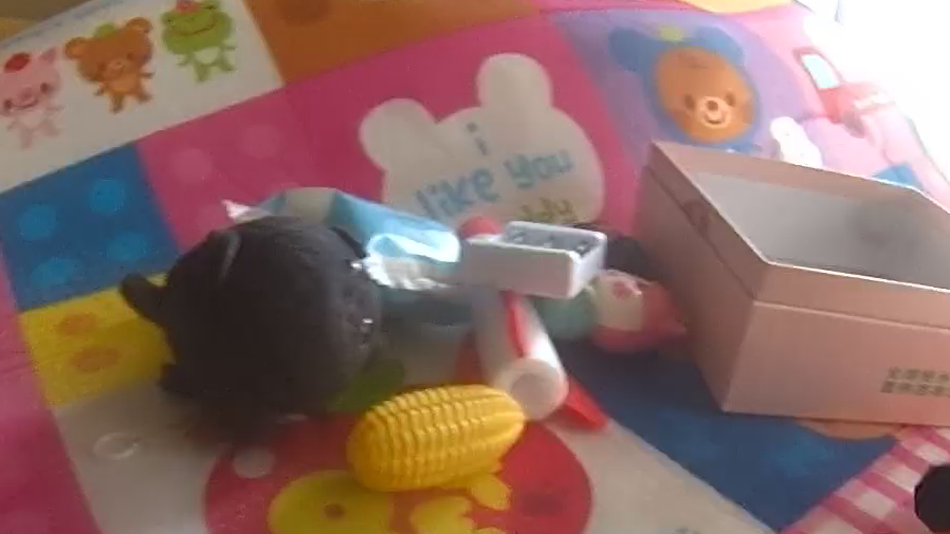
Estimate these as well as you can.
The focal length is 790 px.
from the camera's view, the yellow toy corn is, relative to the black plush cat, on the right.
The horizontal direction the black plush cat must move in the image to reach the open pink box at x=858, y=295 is right.
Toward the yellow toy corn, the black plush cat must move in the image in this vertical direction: down.
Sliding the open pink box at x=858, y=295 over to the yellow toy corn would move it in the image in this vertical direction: down.
